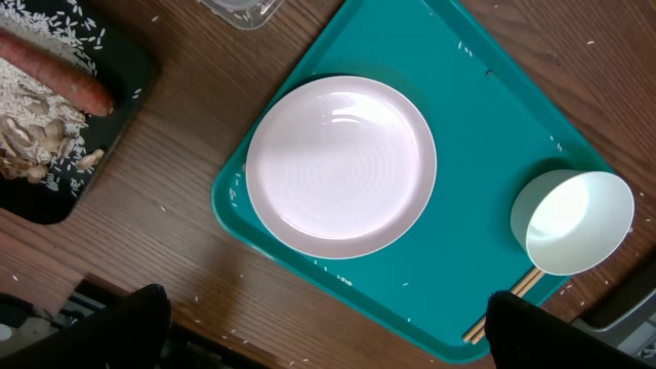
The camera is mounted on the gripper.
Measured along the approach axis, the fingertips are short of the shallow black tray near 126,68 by 22.7 centimeters.
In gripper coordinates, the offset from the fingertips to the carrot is 20.9 centimeters to the left, 3.5 centimeters up and 19.8 centimeters forward.
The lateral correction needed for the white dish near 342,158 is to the right.
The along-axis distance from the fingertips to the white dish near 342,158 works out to 24.4 centimeters.
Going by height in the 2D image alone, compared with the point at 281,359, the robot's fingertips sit higher.
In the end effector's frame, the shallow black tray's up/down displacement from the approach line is 3.8 centimeters up.
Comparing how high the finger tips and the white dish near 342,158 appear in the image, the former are lower.
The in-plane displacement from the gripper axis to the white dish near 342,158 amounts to 1.3 centimeters to the right and 5.1 centimeters down.
